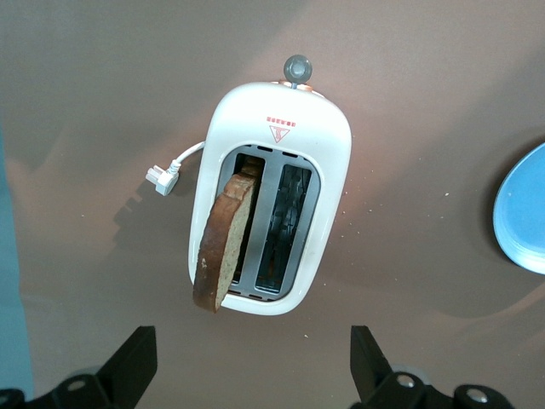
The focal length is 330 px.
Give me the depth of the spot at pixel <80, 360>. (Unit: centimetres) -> 58.3 cm
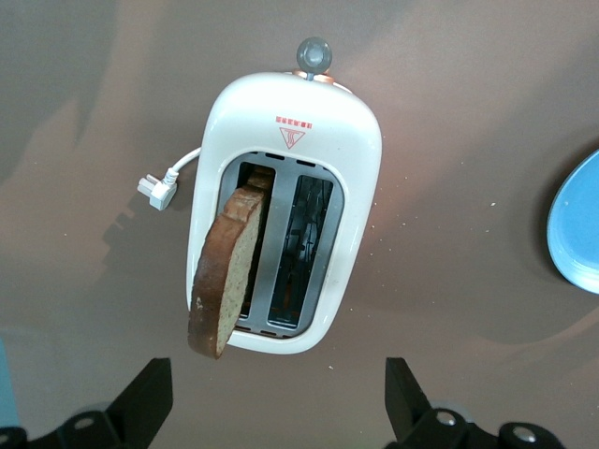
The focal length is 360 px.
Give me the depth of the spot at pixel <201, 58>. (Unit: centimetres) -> 37.3 cm
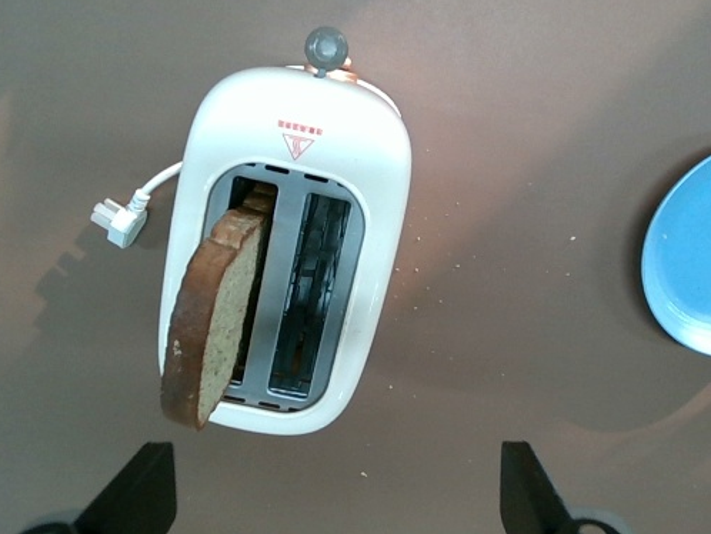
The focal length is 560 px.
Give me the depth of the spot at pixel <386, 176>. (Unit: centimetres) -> 30.0 cm
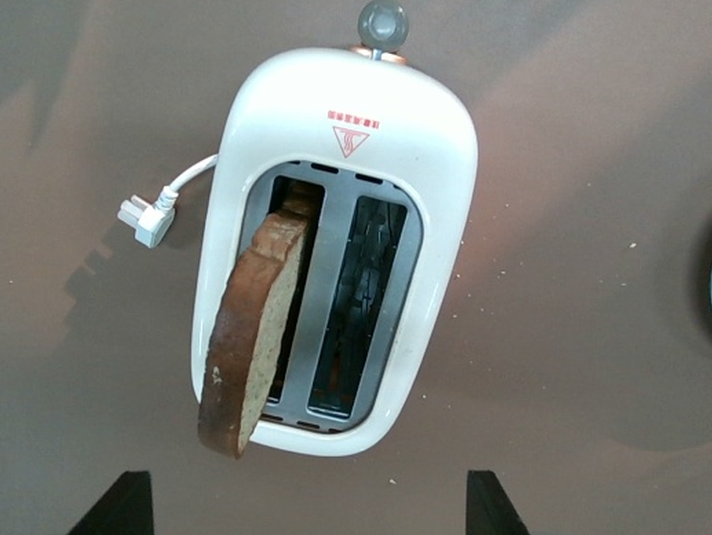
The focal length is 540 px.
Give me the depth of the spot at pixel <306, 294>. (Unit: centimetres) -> 28.1 cm
